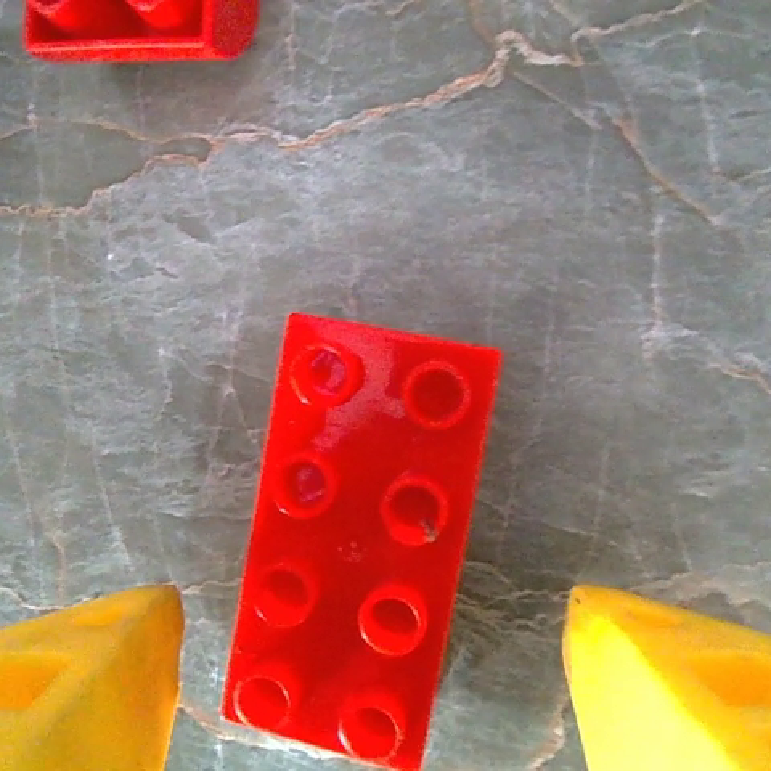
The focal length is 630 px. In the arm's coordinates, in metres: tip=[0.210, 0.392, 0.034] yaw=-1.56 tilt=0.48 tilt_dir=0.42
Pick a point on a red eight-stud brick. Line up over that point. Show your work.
Red eight-stud brick: pixel (368, 538)
Spot straight below the gripper: (375, 616)
Offset right in the image ≈ 0.000 m
Offset up in the image ≈ 0.013 m
Image right, in the arm's axes = (cos(yaw), sin(yaw)) = (cos(-1.56), sin(-1.56)) = (0.011, -1.000)
Image up, in the arm's axes = (-sin(yaw), cos(yaw)) = (1.000, 0.011)
Move = offset right × image right + offset up × image up = 0.000 × (0.011, -1.000) + 0.013 × (1.000, 0.011) = (0.013, 0.000) m
New position = tip + move = (0.210, 0.392) + (0.013, 0.000) = (0.223, 0.392) m
Length of the move = √(0.013² + 0.000²) = 0.013 m
Lined up to begin with (within 0.02 m)? 0.013 < 0.02, so yes
